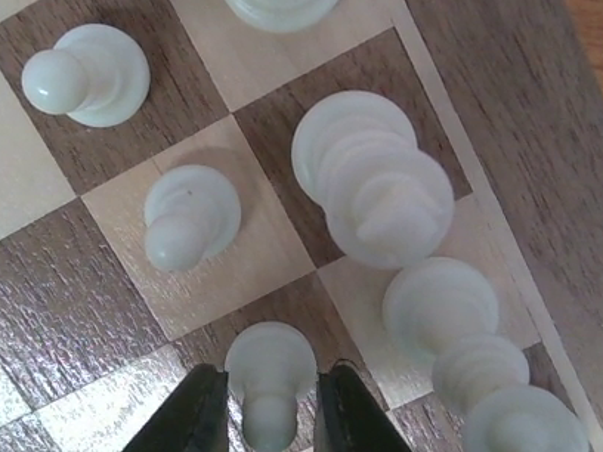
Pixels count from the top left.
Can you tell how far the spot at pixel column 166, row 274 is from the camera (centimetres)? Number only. 10.1
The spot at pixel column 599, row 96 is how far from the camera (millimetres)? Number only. 96
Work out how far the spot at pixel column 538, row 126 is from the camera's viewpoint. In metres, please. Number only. 0.097
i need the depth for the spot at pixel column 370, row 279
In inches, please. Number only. 4.1
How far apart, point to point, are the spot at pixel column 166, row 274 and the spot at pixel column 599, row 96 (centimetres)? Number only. 7.9
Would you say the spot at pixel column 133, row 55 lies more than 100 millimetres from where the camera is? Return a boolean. False
